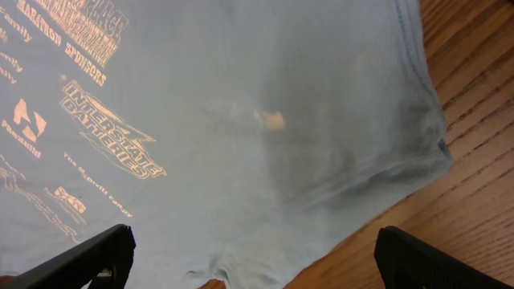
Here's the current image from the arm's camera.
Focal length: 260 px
Say the depth of the cloth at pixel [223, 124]. About 7.5 in.
The gripper should point straight at the cloth. How far must it move in each in-plane direction? 0.9 in to the left, 0.2 in up.
